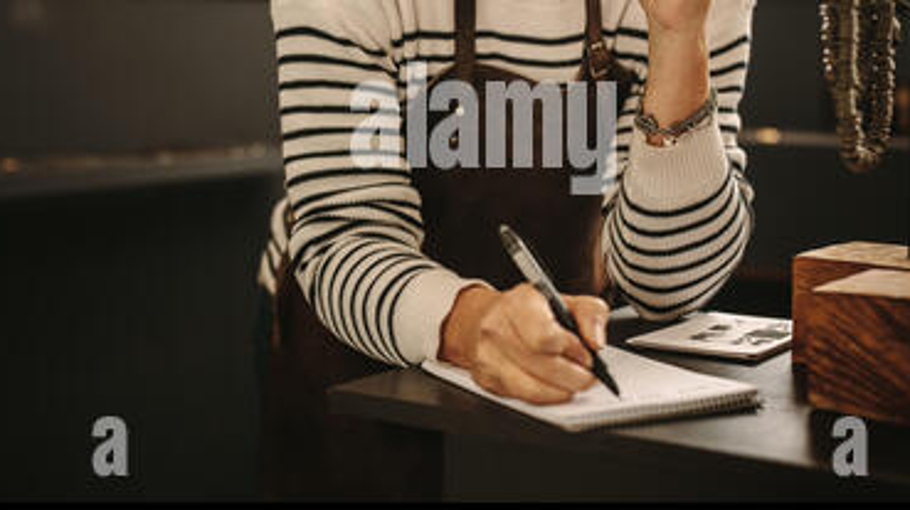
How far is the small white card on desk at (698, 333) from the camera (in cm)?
129.5
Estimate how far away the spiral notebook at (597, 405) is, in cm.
102.2
